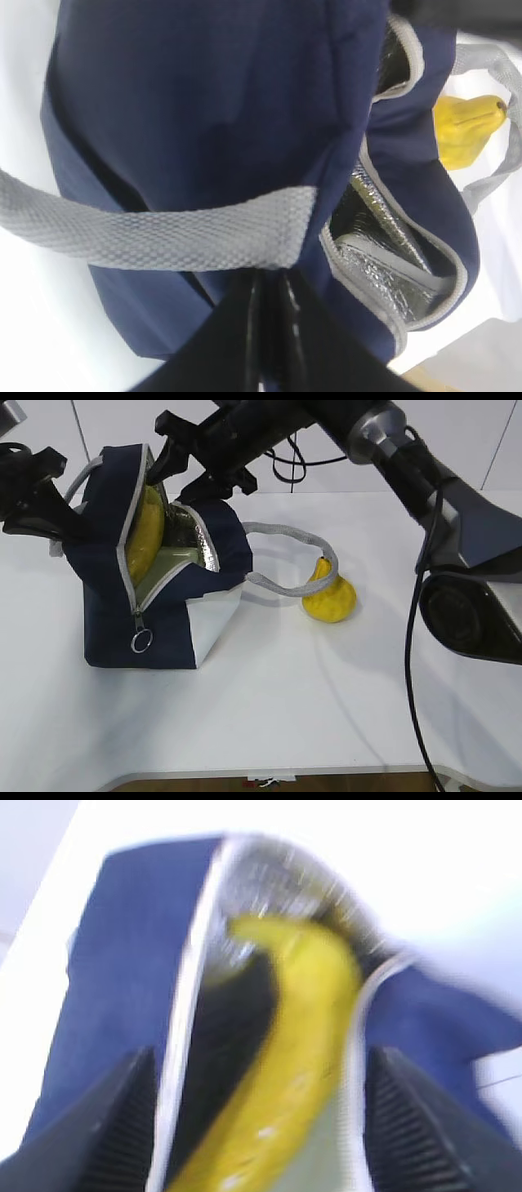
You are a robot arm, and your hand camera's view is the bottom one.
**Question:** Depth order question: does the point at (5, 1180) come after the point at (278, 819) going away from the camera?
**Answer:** no

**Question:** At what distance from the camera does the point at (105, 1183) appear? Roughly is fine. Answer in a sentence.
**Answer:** The scene depth at the point at (105, 1183) is 87 mm.

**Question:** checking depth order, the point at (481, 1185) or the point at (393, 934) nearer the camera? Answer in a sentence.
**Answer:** Comparing the point at (481, 1185) with the point at (393, 934), the nearer to the camera is the point at (481, 1185).

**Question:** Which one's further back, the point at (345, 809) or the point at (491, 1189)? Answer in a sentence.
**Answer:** For the point at (345, 809) versus the point at (491, 1189), the deeper object is the point at (345, 809).

